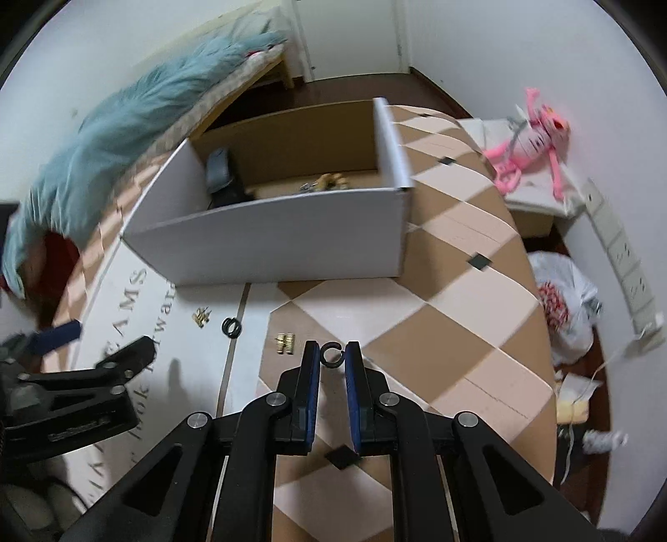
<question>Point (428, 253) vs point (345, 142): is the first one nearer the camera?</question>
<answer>yes</answer>
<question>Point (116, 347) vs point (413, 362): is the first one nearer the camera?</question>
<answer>no</answer>
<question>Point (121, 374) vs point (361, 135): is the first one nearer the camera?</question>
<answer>yes</answer>
